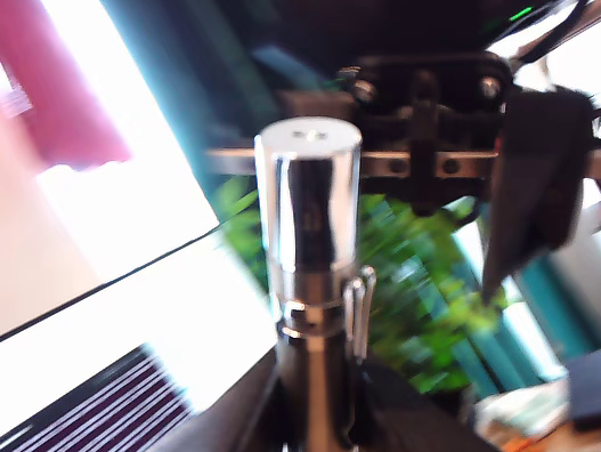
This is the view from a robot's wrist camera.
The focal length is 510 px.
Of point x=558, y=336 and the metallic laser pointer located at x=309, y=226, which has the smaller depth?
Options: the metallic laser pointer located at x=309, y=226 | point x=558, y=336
the metallic laser pointer located at x=309, y=226
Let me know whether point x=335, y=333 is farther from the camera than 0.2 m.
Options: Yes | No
No
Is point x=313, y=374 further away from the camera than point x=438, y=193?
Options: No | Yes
No
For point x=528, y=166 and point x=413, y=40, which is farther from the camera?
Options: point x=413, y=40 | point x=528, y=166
point x=413, y=40
